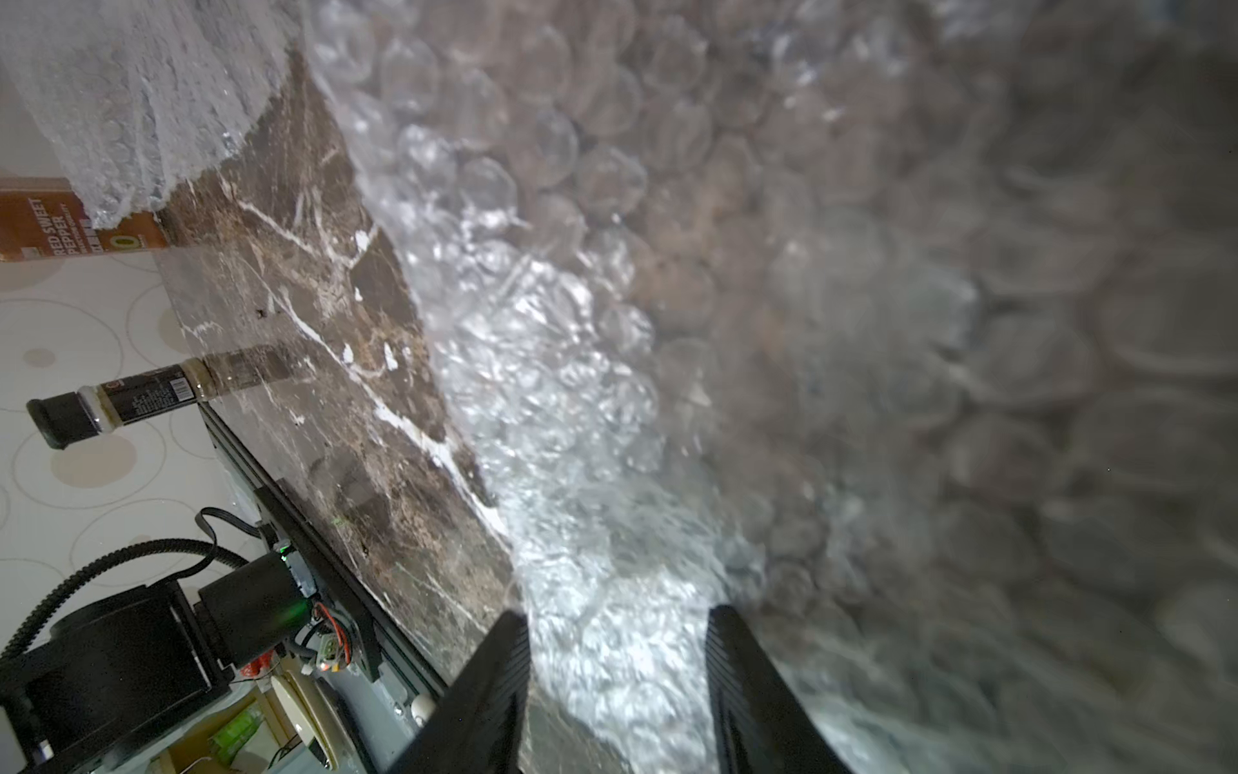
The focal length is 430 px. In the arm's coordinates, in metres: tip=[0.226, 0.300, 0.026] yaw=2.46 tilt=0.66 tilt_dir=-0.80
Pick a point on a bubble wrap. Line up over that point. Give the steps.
Bubble wrap: pixel (819, 259)
Spot straight below the gripper: (667, 573)
Error right in the picture ~ 0.025 m
Error up in the picture ~ 0.074 m
Picture right, in the arm's axes = (cos(yaw), sin(yaw)) = (cos(2.46), sin(2.46)) = (-0.777, 0.630)
Picture up, in the arm's axes = (-sin(yaw), cos(yaw)) = (-0.630, -0.777)
Move = error right * picture right + error up * picture up = 0.025 * (-0.777, 0.630) + 0.074 * (-0.630, -0.777) = (-0.066, -0.042) m
Target = tip + move = (0.226, 0.300) + (-0.066, -0.042) = (0.160, 0.258) m
Length of the move = sqrt((-0.066)**2 + (-0.042)**2) = 0.078 m
Lined up before moving (within 0.02 m)? 0.078 >= 0.02, so no
